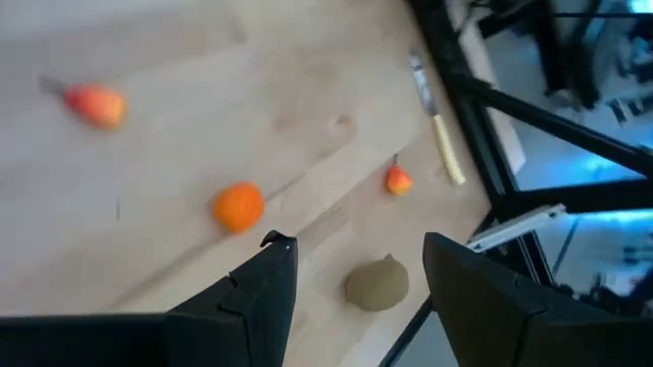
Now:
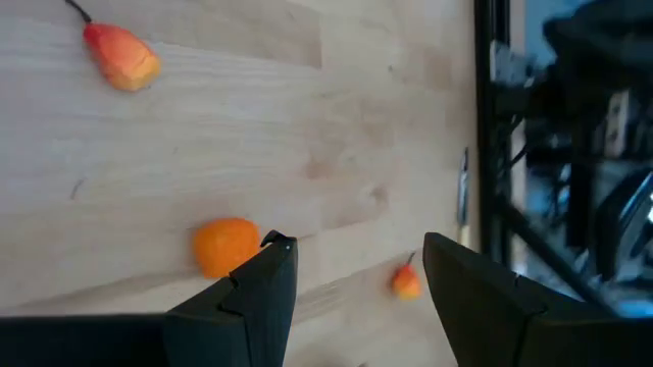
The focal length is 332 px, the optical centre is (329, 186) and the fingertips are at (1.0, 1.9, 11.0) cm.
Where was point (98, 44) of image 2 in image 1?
[81, 107]
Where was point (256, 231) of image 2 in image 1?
[255, 186]
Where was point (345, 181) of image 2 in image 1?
[311, 123]
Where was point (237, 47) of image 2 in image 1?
[175, 57]
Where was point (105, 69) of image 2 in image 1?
[94, 122]
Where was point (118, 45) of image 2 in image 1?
[95, 102]
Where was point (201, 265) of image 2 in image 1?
[226, 225]
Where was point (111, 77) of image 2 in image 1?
[100, 125]
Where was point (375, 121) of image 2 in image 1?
[315, 62]
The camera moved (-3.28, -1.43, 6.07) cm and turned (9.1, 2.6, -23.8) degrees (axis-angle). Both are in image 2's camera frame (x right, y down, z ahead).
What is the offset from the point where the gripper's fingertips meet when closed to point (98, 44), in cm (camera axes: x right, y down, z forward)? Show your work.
In image 1: (81, 107)
Lens distortion: small, but the point shifts too little to triangulate reliably
Estimated depth ~ 16.8 cm
Right of the camera ~ -11.8 cm
Down from the camera ~ -7.3 cm
Offset = (right, down, depth) - fingertips = (-11.8, -7.3, 16.8) - (1.0, 1.9, 11.0) = (-12.8, -9.2, 5.8) cm
Between the fingers? no
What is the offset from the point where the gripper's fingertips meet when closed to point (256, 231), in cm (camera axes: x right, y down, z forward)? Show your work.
In image 1: (255, 186)
Lens distortion: small
Corrected for the turn = (255, 186) rotated by (-9.1, -2.6, 23.8) degrees = (235, 204)
Shift in y = 204 - 231 = -27 px
Pixels from centre = 204 - 186 = 18 px
Depth = (focal length * move down - pixels from centre * move ahead) / shift = (332 * (-1.43) - 18 * 6.07) / (-27) = (-474.76 - 109.26) / (-27) = -584.02 / (-27) = 21.6 cm
Right of the camera = (x - centre x) * depth / focal length = (256 - 329) * 21.6 / 332 = -4.7 cm
Down from the camera = (y - centre y) * depth / focal length = (231 - 186) * 21.6 / 332 = 2.9 cm
Offset = (right, down, depth) - fingertips = (-4.7, 2.9, 21.6) - (1.0, 1.9, 11.0) = (-5.7, 1.0, 10.6) cm
Between the fingers? no
